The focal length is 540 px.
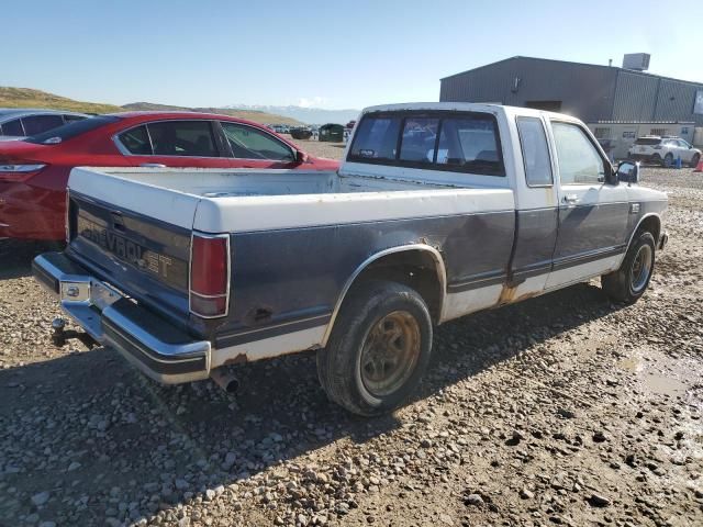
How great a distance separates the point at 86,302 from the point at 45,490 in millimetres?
1032

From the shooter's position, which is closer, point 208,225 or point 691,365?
point 208,225

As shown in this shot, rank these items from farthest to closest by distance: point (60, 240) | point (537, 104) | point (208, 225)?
point (537, 104) → point (60, 240) → point (208, 225)

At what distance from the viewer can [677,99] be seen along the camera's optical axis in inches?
1692

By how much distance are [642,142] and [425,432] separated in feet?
98.5

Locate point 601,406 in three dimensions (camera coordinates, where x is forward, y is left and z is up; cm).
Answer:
(369, -170, -98)

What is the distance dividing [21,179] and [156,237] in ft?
10.6

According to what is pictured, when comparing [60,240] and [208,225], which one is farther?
[60,240]

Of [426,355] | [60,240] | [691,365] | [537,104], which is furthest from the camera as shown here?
[537,104]

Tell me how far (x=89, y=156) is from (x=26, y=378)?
264cm

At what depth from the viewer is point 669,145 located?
2789 centimetres

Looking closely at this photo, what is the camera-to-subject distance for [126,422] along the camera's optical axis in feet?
10.2

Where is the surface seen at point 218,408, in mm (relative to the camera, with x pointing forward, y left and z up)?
(3301, 815, -889)

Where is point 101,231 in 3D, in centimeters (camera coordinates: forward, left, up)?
(328, 152, 20)

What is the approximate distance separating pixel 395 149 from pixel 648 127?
36.6 m

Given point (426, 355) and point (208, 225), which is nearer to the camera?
point (208, 225)

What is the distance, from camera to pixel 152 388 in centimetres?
348

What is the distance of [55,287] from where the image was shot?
128 inches

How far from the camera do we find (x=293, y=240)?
2582mm

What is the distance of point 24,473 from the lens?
265cm

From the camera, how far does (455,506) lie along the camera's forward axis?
8.63 feet

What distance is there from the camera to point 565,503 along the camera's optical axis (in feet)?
8.89

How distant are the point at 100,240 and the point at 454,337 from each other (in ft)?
9.41
